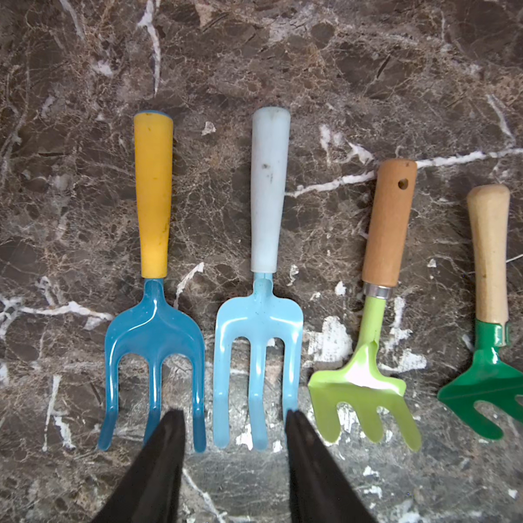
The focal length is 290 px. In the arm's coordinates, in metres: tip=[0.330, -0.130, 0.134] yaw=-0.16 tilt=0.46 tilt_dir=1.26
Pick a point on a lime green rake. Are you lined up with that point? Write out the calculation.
Lime green rake: at (369, 385)
Where the gripper would land: (222, 335)
Error right in the picture ≈ 0.109 m
Error up in the picture ≈ -0.038 m
Picture right, in the arm's axes = (cos(yaw), sin(yaw)) = (cos(-0.16), sin(-0.16)) = (0.987, -0.159)
Picture up, in the arm's axes = (-sin(yaw), cos(yaw)) = (0.159, 0.987)
Move = error right · picture right + error up · picture up = 0.109 · (0.987, -0.159) + (-0.038) · (0.159, 0.987) = (0.102, -0.055) m
Target = tip + move = (0.330, -0.130) + (0.102, -0.055) = (0.432, -0.185) m
Length of the move = √(0.102² + (-0.055)²) = 0.116 m
Lined up (within 0.02 m)? 0.116 ≥ 0.02, so no
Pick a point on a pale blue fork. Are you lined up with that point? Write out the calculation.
Pale blue fork: at (259, 316)
Where the gripper would land: (222, 335)
Error right in the picture ≈ 0.026 m
Error up in the picture ≈ 0.012 m
Picture right, in the arm's axes = (cos(yaw), sin(yaw)) = (cos(-0.16), sin(-0.16)) = (0.987, -0.159)
Picture up, in the arm's axes = (-sin(yaw), cos(yaw)) = (0.159, 0.987)
Move = error right · picture right + error up · picture up = 0.026 · (0.987, -0.159) + 0.012 · (0.159, 0.987) = (0.028, 0.008) m
Target = tip + move = (0.330, -0.130) + (0.028, 0.008) = (0.358, -0.122) m
Length of the move = √(0.028² + 0.008²) = 0.029 m
Lined up (within 0.02 m)? 0.029 ≥ 0.02, so no
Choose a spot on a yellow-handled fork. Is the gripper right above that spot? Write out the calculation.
Yellow-handled fork: at (153, 316)
Where the gripper would land: (222, 335)
Error right in the picture ≈ -0.048 m
Error up in the picture ≈ 0.013 m
Picture right, in the arm's axes = (cos(yaw), sin(yaw)) = (cos(-0.16), sin(-0.16)) = (0.987, -0.159)
Picture up, in the arm's axes = (-sin(yaw), cos(yaw)) = (0.159, 0.987)
Move = error right · picture right + error up · picture up = -0.048 · (0.987, -0.159) + 0.013 · (0.159, 0.987) = (-0.045, 0.020) m
Target = tip + move = (0.330, -0.130) + (-0.045, 0.020) = (0.285, -0.110) m
Length of the move = √((-0.045)² + 0.020²) = 0.049 m
Lined up (within 0.02 m)? 0.049 ≥ 0.02, so no
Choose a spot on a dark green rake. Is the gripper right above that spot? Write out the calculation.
Dark green rake: at (490, 380)
Where the gripper would land: (222, 335)
Error right in the picture ≈ 0.199 m
Error up in the picture ≈ -0.035 m
Picture right, in the arm's axes = (cos(yaw), sin(yaw)) = (cos(-0.16), sin(-0.16)) = (0.987, -0.159)
Picture up, in the arm's axes = (-sin(yaw), cos(yaw)) = (0.159, 0.987)
Move = error right · picture right + error up · picture up = 0.199 · (0.987, -0.159) + (-0.035) · (0.159, 0.987) = (0.191, -0.066) m
Target = tip + move = (0.330, -0.130) + (0.191, -0.066) = (0.521, -0.196) m
Length of the move = √(0.191² + (-0.066)²) = 0.202 m
Lined up (within 0.02 m)? 0.202 ≥ 0.02, so no
